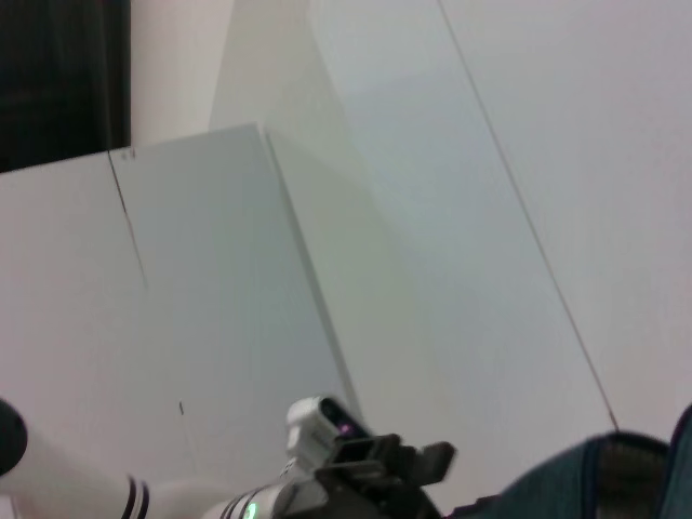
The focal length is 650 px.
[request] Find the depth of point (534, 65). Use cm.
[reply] Roughly 69.9 cm from the viewpoint.
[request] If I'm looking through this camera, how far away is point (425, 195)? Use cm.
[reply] Its depth is about 96.0 cm.
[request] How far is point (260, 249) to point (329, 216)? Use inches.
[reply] That's roughly 9.6 in.
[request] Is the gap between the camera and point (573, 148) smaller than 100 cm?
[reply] yes
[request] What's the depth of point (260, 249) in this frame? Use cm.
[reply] 149.1 cm.
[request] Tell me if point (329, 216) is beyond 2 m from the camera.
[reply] no
